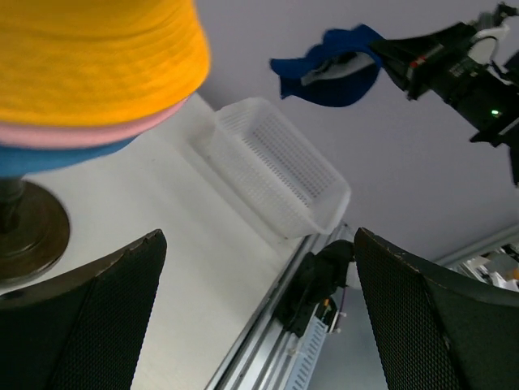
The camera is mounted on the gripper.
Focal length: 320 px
Operator: Seen from the wrist camera, should the robot steer its gripper left or right to approach the light blue hat located at x=49, y=158?
A. right
B. left
Robot: B
Operator: Would you need to add to the pink hat located at x=74, y=135's x-coordinate to reach the centre's x?
A. yes
B. no
Robot: A
Operator: If this photo were printed on thin paper and viewed from the back against a light, which side would the light blue hat located at x=49, y=158 be on, right or left?
A. right
B. left
Robot: A
